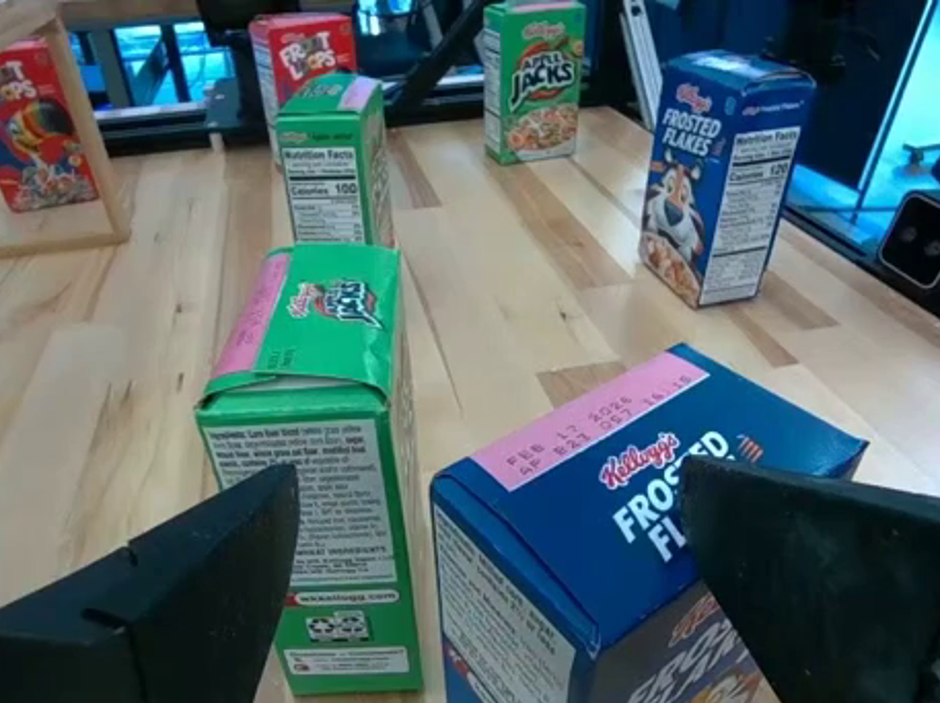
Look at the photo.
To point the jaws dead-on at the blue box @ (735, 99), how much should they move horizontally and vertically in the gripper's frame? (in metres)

It's 0.141 metres right and 0.072 metres up.

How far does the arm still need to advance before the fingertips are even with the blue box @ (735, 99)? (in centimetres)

25.3 centimetres in the pointing direction.

